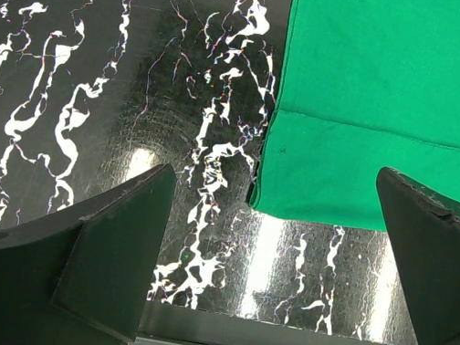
For the fingertips to be even with the green cloth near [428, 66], the arm must advance 238mm.
To grasp the green cloth, the jaws have to slide right.
